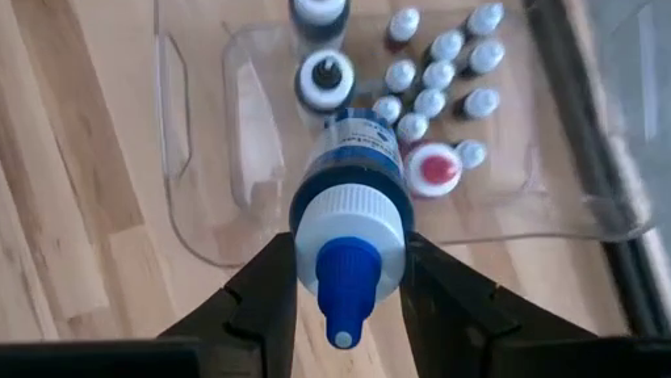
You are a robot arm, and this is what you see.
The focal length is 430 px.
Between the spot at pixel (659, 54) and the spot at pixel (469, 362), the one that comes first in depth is the spot at pixel (469, 362).
